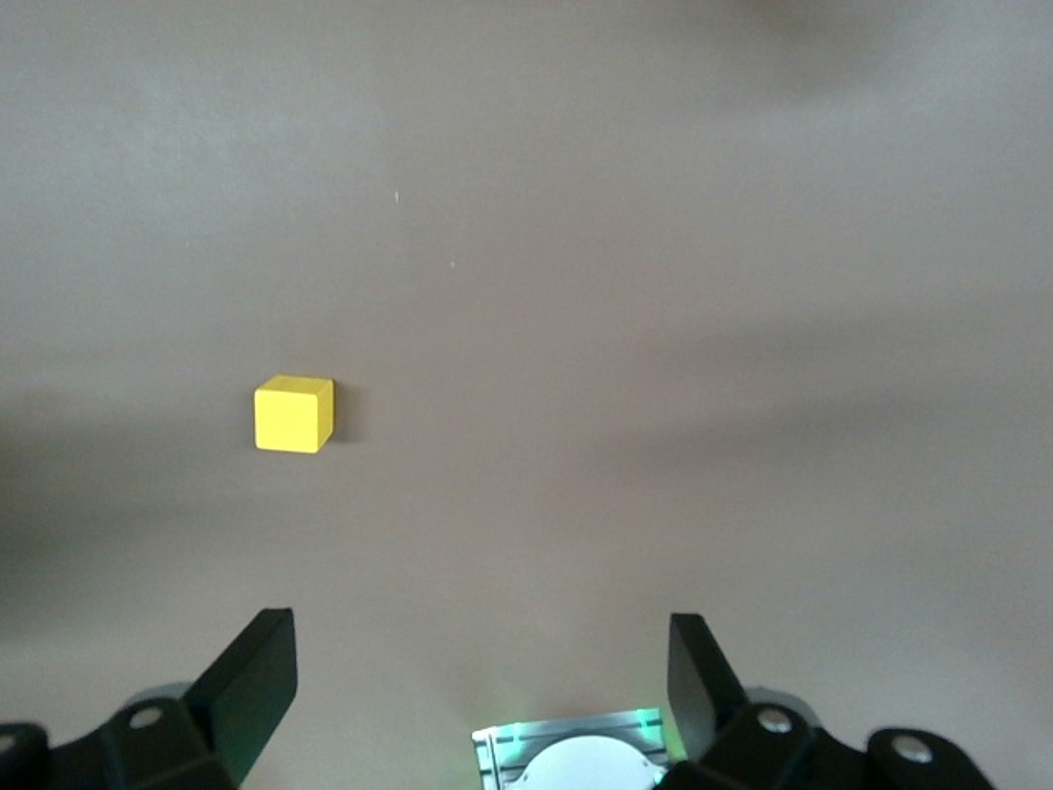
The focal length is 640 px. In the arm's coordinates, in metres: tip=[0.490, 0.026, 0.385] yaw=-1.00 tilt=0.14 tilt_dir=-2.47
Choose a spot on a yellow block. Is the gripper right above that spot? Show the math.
Yellow block: pixel (293, 404)
Spot straight below the gripper: (506, 351)
Gap right in the picture ≈ -0.166 m
Gap up in the picture ≈ -0.030 m
Picture right, in the arm's axes = (cos(yaw), sin(yaw)) = (cos(-1.00), sin(-1.00)) = (0.540, -0.841)
Picture up, in the arm's axes = (-sin(yaw), cos(yaw)) = (0.841, 0.540)
Move = gap right × picture right + gap up × picture up = -0.166 × (0.540, -0.841) + (-0.030) × (0.841, 0.540) = (-0.115, 0.123) m
Goal = tip + move = (0.490, 0.026) + (-0.115, 0.123) = (0.375, 0.149) m
Distance to move = √((-0.115)² + 0.123²) = 0.168 m
Lined up (within 0.02 m)? 0.168 ≥ 0.02, so no
